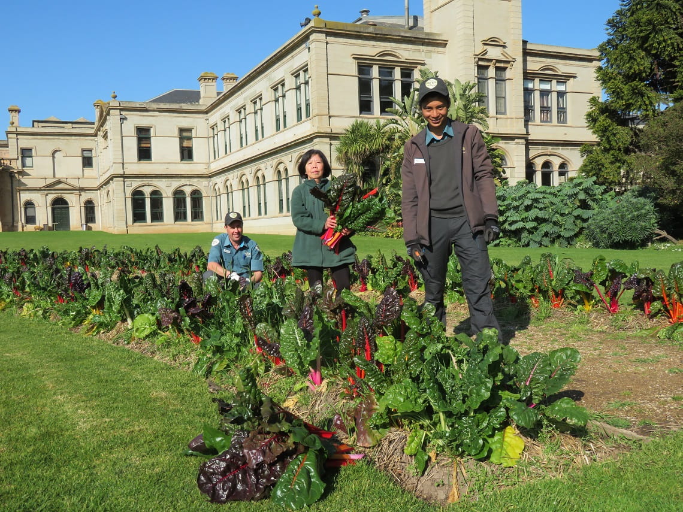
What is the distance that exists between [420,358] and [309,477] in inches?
35.7

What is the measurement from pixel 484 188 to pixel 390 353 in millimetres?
1594

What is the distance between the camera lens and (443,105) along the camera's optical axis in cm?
432

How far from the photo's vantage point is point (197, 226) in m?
45.1

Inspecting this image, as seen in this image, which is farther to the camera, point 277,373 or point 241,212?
point 241,212

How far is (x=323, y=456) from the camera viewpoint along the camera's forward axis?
316 centimetres

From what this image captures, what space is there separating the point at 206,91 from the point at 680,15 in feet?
110

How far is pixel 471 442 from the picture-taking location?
3.03m

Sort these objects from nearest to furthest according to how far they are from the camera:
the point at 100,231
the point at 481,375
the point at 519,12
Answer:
the point at 481,375
the point at 519,12
the point at 100,231

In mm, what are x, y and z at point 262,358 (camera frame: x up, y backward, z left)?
(-848, -4918, 657)

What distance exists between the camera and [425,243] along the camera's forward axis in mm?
4508

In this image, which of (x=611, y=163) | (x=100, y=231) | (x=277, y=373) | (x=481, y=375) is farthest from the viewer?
(x=100, y=231)

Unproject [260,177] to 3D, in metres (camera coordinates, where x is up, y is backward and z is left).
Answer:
(4.64, -35.09, 4.76)

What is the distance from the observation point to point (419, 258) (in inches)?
181

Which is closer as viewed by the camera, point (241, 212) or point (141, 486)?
point (141, 486)

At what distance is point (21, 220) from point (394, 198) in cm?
4487

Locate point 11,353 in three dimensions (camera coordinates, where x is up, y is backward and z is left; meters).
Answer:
(-1.07, -6.50, 3.61)

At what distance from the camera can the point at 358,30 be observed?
27938mm

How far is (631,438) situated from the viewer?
325 centimetres

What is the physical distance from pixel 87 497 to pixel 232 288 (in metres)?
2.76

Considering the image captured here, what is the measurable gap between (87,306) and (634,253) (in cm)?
1341

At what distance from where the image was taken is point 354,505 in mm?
2891

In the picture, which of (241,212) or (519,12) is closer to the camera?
(519,12)
